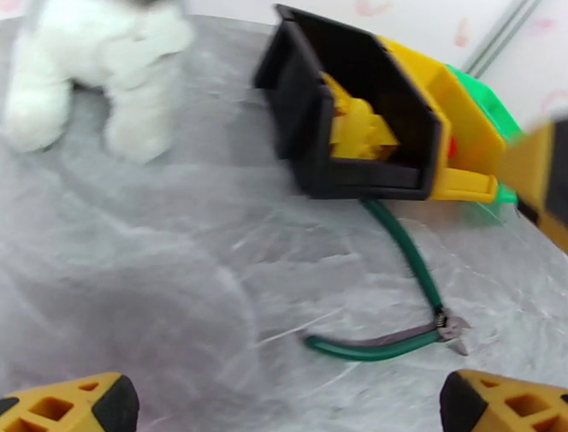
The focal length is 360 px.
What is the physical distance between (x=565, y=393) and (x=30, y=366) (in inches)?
8.50

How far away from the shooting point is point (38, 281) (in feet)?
0.522

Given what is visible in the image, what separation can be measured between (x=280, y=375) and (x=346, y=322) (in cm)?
6.0

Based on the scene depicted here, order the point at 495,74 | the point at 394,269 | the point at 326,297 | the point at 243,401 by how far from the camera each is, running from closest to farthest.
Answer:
the point at 243,401 < the point at 326,297 < the point at 394,269 < the point at 495,74

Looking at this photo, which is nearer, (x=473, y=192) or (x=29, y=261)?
(x=29, y=261)

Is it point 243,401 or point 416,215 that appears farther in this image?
point 416,215

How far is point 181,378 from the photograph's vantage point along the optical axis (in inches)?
6.56

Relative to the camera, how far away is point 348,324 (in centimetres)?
22.4

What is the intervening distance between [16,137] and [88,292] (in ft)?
0.397

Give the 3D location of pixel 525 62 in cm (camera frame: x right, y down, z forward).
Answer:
(45.9, -29.4, 51.3)

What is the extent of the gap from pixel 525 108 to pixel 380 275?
0.536 meters

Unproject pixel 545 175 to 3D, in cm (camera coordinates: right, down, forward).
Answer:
(10.0, -1.6, 10.8)

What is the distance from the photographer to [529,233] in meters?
0.413

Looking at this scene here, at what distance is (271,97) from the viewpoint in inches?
12.40

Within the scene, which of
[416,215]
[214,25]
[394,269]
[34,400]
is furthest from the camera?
[214,25]

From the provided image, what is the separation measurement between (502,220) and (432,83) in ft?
0.638

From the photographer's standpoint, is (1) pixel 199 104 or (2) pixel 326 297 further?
(1) pixel 199 104

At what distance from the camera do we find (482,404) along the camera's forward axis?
6.6 centimetres

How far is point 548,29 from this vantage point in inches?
17.60

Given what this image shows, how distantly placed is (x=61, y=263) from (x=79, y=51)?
0.122 m

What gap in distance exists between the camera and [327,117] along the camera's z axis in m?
0.221

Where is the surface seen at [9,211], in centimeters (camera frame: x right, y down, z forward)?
(-16.9, -0.3, 17.0)

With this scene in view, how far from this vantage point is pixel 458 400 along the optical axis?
0.257 feet
